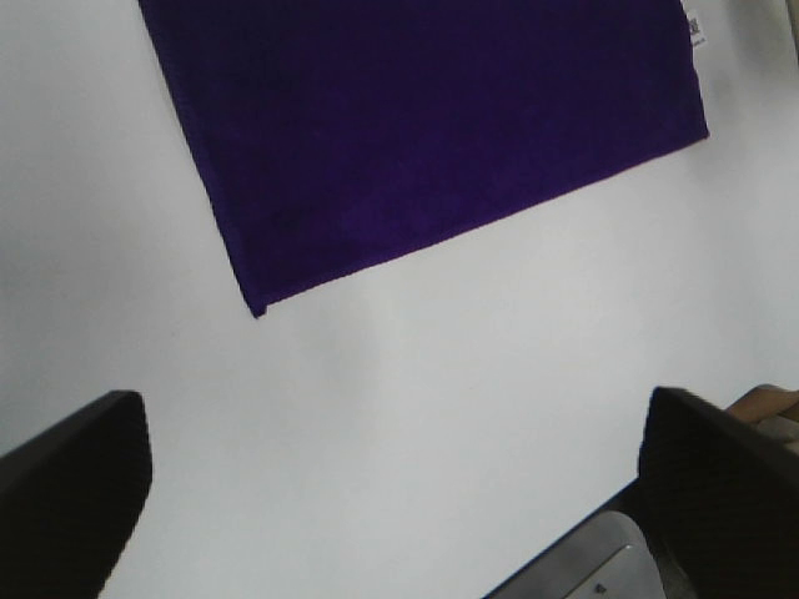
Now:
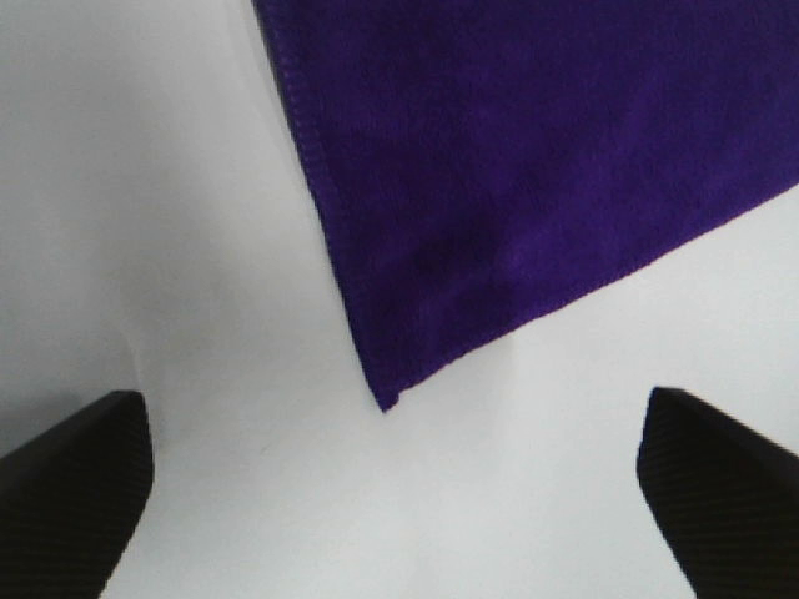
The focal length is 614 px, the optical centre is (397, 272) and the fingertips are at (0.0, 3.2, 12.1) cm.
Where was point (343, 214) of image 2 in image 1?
[222, 190]
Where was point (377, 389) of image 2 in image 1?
[251, 303]
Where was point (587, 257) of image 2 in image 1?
[402, 227]
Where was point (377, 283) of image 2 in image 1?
[247, 233]
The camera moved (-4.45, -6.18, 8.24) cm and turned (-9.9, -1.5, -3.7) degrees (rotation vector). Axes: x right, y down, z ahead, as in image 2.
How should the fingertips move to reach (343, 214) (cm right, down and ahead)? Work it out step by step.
In image 1: (222, 190)
Lens distortion: small
With the camera's turn undone = (222, 190) rotated by (9.9, 1.5, 3.7) degrees = (242, 68)
Parallax in y = 68 - 214 = -146 px
Pixels from centre = 68 - 272 = -204 px
Depth = (focal length * move down - pixels from centre * move ahead) / parallax = (614 * (-6.18) - (-204) * 8.24) / (-146) = (-3794.52 - (-1680.96)) / (-146) = -2113.56 / (-146) = 14.5 cm
Right of the camera = (x - centre x) * depth / focal length = (343 - 397) * 14.5 / 614 = -1.3 cm
Down from the camera = (y - centre y) * depth / focal length = (214 - 272) * 14.5 / 614 = -1.4 cm
Offset = (right, down, depth) - fingertips = (-1.3, -1.4, 14.5) - (0.0, 3.2, 12.1) = (-1.3, -4.6, 2.4) cm
If I closed now, would that point be between the fingertips? no
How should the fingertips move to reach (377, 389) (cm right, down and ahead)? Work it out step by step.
In image 1: (251, 303)
Lens distortion: small
With the camera's turn undone = (251, 303) rotated by (9.9, 1.5, 3.7) degrees = (269, 188)
Parallax in y = 188 - 389 = -201 px
Pixels from centre = 188 - 272 = -84 px
Depth = (focal length * move down - pixels from centre * move ahead) / parallax = (614 * (-6.18) - (-84) * 8.24) / (-201) = (-3794.52 - (-692.16)) / (-201) = -3102.36 / (-201) = 15.4 cm
Right of the camera = (x - centre x) * depth / focal length = (377 - 397) * 15.4 / 614 = -0.5 cm
Down from the camera = (y - centre y) * depth / focal length = (389 - 272) * 15.4 / 614 = 2.9 cm
Offset = (right, down, depth) - fingertips = (-0.5, 2.9, 15.4) - (0.0, 3.2, 12.1) = (-0.5, -0.3, 3.3) cm
If I closed now, would that point be between the fingertips? no
